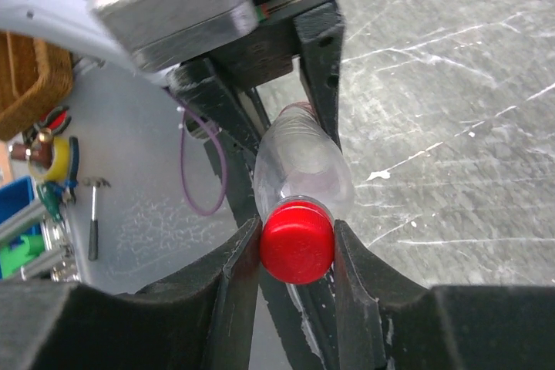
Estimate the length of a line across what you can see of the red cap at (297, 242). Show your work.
Real size ≈ 3.4 cm
Endpoints: (297, 200), (297, 283)
Apparent size = 283 - 200 = 83 px
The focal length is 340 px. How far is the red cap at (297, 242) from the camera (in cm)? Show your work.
Depth = focal length * real size / apparent size = 340 * 3.4 / 83 = 13.9 cm
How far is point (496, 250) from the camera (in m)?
0.420
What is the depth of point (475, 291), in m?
0.034
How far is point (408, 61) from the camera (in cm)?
48.6
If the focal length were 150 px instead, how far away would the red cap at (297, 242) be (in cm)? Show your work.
Depth = focal length * real size / apparent size = 150 * 3.4 / 83 = 6.1 cm
